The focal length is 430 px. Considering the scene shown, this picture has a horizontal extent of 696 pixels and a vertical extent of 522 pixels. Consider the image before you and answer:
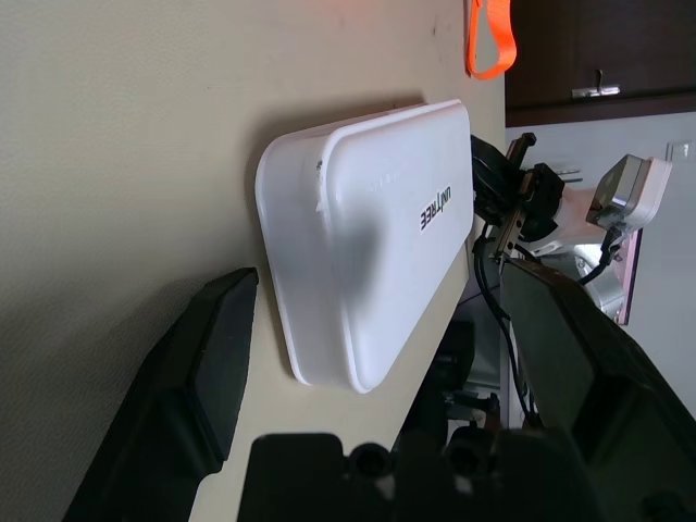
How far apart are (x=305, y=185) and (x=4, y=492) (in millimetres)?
89

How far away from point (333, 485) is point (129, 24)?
3.75 inches

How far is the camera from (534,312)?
0.331 ft

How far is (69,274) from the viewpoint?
0.081m

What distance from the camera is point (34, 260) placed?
0.075m

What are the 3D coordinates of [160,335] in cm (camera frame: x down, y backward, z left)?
(1.7, -10.2, 4.5)

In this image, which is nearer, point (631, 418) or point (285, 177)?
point (631, 418)

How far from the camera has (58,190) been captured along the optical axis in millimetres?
78

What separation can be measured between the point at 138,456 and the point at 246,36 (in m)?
0.109

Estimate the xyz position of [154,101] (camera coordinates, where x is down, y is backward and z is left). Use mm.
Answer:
(-36, -95, 43)

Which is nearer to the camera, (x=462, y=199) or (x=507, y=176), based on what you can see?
(x=462, y=199)

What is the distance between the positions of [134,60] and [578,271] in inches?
15.67

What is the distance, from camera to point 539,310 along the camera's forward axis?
9.8 cm

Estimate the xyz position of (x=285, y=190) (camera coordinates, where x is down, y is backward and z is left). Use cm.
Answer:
(-2.0, -12.2, 1.8)

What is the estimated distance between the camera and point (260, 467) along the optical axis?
60mm

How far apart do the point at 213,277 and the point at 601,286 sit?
38.8cm

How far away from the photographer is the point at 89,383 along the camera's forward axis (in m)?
0.086

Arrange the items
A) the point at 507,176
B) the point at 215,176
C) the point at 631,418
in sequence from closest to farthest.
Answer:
the point at 631,418 < the point at 215,176 < the point at 507,176

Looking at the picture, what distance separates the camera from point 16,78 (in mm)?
71

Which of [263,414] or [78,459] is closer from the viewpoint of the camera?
[78,459]

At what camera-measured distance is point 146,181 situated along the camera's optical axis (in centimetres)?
9.5

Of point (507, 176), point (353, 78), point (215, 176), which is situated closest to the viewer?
point (215, 176)
